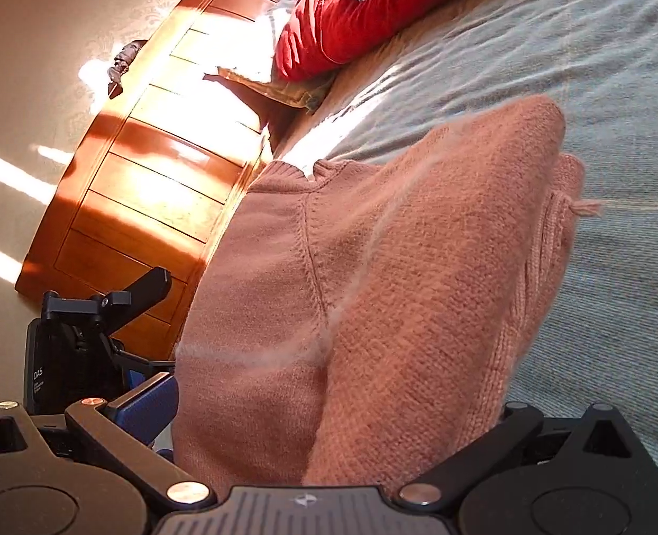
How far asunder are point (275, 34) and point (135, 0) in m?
0.57

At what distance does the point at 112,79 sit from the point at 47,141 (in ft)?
0.90

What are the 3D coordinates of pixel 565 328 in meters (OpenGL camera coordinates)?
(0.121, -0.029, -0.173)

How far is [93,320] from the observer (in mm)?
201

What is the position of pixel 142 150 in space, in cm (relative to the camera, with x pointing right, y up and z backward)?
(-51.6, 33.4, -98.1)

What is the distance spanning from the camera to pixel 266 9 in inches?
44.26

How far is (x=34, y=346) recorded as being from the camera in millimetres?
241

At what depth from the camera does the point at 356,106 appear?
0.67 m

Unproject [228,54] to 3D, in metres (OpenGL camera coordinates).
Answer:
(-0.290, 0.638, -1.028)

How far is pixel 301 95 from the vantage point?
3.183 ft

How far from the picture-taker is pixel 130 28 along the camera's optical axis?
1011 millimetres

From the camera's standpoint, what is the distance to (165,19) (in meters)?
1.03

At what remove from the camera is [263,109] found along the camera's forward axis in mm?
1086

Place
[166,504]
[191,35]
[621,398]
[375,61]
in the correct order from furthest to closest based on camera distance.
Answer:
[191,35]
[375,61]
[621,398]
[166,504]

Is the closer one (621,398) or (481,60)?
(621,398)

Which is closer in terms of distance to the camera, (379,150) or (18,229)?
(379,150)

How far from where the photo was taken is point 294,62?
2.973ft

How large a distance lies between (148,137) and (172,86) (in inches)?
6.97

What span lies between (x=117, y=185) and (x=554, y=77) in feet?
3.40

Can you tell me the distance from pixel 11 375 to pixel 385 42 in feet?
4.40

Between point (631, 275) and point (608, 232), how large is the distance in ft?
0.10

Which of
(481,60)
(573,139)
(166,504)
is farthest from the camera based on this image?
(481,60)

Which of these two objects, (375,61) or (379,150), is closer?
(379,150)
